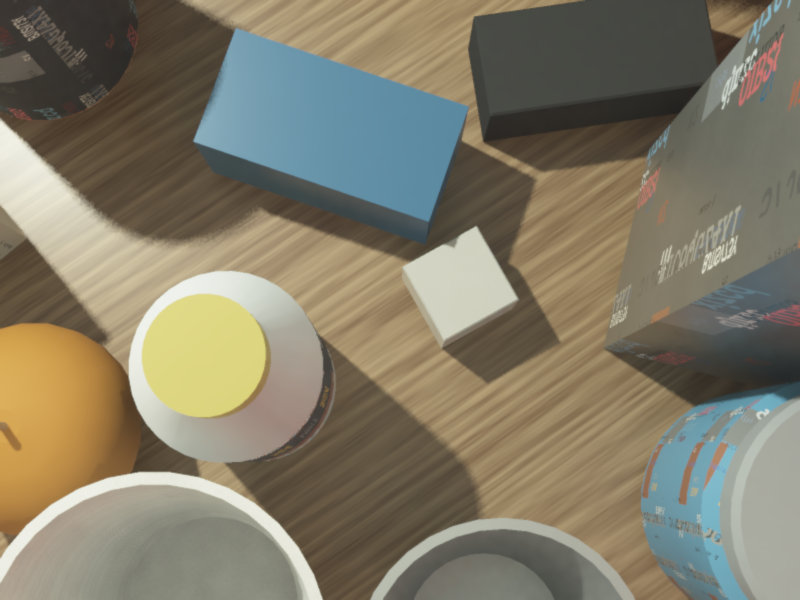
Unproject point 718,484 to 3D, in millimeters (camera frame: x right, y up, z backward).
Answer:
(84, -49, -326)

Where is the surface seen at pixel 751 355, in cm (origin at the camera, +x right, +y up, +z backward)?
(10.1, -1.6, -35.3)

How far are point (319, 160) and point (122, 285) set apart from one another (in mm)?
89

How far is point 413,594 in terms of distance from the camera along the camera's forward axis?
39.8 centimetres

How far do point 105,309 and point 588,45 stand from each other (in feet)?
0.606

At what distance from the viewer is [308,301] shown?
422 mm

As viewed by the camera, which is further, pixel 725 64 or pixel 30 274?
pixel 30 274

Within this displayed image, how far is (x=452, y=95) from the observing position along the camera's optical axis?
1.415 feet

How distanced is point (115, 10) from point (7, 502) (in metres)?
0.159

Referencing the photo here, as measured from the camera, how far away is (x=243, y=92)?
0.387 metres

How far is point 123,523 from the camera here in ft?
1.175

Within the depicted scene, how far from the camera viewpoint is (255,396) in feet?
1.003

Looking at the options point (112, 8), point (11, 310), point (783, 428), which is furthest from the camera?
point (11, 310)

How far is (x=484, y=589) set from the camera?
1.332 ft

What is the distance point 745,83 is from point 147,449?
0.231 meters

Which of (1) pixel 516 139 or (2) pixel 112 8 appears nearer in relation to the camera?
(2) pixel 112 8

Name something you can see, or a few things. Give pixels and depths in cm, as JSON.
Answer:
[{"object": "box", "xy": [588, 64], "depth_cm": 39.7}, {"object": "block", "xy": [331, 135], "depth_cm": 38.6}]

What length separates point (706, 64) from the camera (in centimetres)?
39.7
